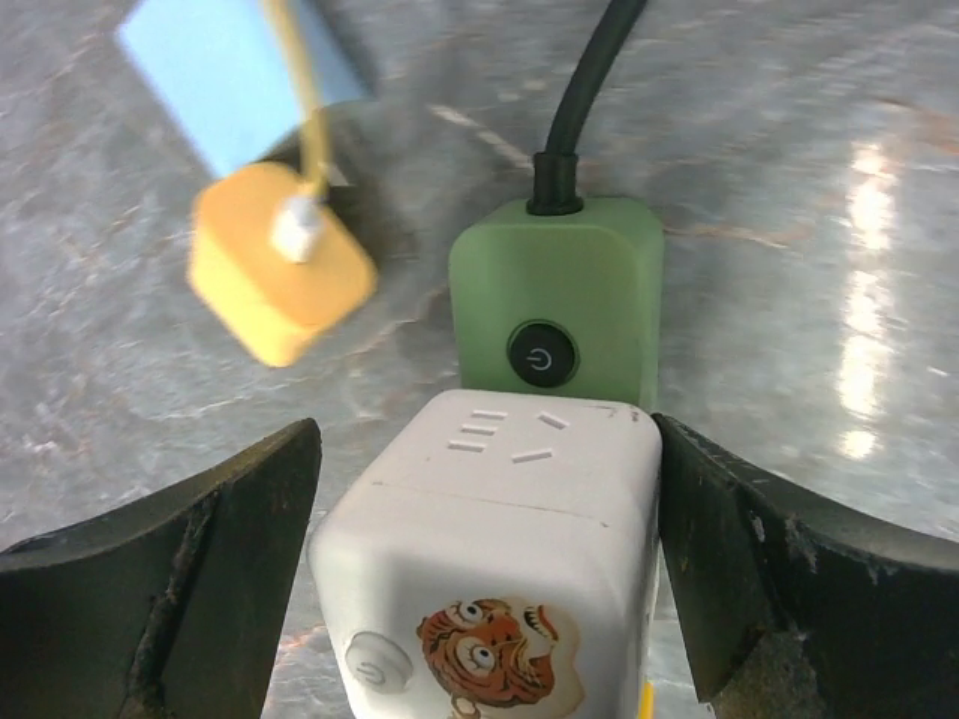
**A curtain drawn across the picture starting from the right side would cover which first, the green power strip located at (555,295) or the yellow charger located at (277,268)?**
the green power strip

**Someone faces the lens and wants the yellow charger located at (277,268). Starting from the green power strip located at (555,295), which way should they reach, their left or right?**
right

